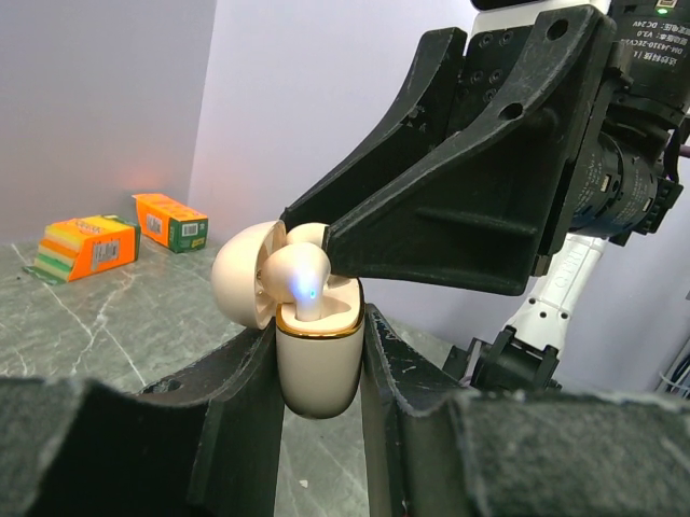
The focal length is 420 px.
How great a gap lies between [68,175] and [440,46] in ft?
2.540

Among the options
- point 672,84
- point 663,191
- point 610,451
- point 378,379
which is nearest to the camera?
point 610,451

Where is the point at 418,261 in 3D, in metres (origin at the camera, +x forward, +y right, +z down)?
(0.145, 0.026, 0.000)

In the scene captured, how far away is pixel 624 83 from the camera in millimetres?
155

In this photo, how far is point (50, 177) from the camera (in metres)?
0.714

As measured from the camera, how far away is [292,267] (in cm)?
10.2

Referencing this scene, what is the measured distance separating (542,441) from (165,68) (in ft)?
3.126

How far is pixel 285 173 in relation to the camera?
88.1cm

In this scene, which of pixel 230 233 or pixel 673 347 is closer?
pixel 673 347

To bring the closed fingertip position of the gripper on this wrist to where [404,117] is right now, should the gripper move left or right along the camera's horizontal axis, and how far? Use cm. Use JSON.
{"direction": "right", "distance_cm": 3.1}

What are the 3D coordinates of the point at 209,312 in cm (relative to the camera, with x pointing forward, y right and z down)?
(65.3, -20.7, 8.0)

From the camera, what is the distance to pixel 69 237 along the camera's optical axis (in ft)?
2.073

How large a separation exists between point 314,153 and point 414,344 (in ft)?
1.371

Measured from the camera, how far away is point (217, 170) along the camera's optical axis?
0.949m

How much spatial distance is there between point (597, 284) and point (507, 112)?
669mm

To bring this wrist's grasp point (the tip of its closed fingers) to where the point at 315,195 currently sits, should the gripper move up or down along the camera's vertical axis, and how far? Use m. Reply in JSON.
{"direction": "up", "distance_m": 0.042}

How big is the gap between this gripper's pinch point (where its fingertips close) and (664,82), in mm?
195

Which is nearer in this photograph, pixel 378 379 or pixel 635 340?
pixel 378 379

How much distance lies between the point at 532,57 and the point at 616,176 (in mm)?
89

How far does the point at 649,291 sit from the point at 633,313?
1.74 inches

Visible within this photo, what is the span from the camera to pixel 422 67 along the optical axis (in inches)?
7.22

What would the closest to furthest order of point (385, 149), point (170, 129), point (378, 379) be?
point (378, 379) → point (385, 149) → point (170, 129)

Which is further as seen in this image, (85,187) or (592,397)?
(85,187)

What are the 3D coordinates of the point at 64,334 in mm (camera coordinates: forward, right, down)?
(520, -348, 91)

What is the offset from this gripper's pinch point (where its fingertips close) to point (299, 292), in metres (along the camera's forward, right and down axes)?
(-0.049, -0.005, -0.010)

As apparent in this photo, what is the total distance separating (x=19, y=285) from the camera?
592 millimetres

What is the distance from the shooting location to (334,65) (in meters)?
0.789
